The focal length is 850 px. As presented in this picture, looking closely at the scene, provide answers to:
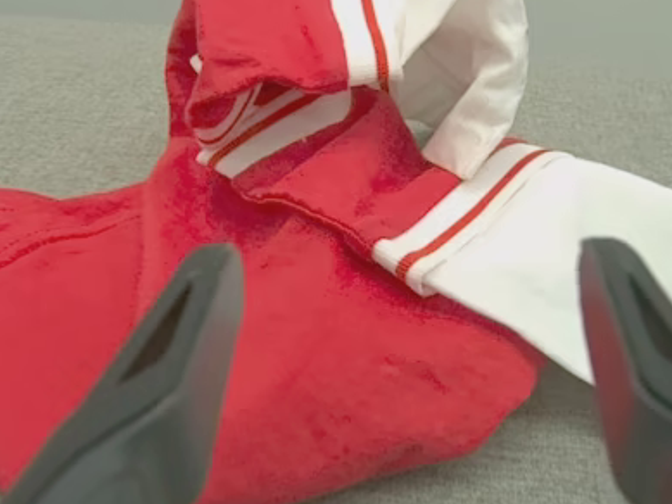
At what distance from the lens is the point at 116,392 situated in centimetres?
8.6

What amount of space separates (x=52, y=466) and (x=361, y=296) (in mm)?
155

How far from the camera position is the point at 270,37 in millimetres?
251

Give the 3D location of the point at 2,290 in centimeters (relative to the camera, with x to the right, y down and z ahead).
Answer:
(-10.3, 1.2, 27.1)

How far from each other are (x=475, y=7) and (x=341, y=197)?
0.072 m

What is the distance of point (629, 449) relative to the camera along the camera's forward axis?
0.277 ft

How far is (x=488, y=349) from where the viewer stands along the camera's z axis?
0.230 metres

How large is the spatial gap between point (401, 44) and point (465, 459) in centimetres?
12.3

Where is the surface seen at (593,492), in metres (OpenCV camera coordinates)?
(0.069, 0.064, 0.230)

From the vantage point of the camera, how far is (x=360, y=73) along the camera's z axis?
249 mm

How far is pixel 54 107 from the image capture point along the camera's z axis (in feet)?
1.264

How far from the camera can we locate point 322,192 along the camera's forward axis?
24.7cm

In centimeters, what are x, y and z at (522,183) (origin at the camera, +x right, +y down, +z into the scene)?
(6.0, -2.2, 26.9)

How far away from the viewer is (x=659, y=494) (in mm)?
81

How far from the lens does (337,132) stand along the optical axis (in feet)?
0.870
